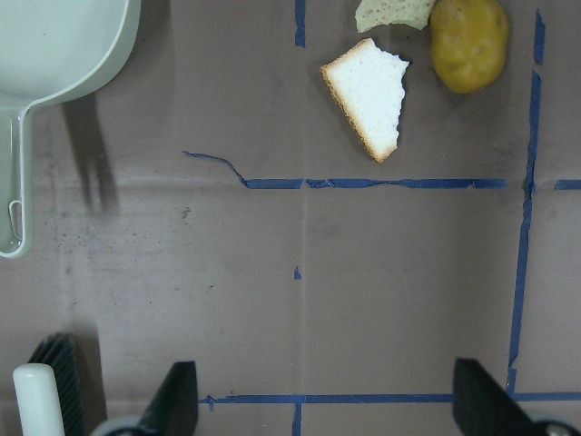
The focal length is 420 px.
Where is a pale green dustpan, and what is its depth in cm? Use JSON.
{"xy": [64, 47], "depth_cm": 41.0}
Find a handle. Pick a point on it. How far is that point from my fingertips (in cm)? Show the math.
Where the fingertips would meet: pixel (323, 370), depth ≈ 16.0 cm
Handle: pixel (16, 224), depth ≈ 37.7 cm
Ahead = object depth - fingertip depth = 37.7 - 16.0 = 21.7 cm
Right of the fingertips ≈ -25.8 cm
Down from the fingertips ≈ -5.2 cm
Total distance = √(ahead² + right² + down²) = √(21.7² + (-25.8)² + (-5.2)²) = 34.1 cm
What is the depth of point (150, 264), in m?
0.446
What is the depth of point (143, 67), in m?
0.416
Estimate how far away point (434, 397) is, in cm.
47.2
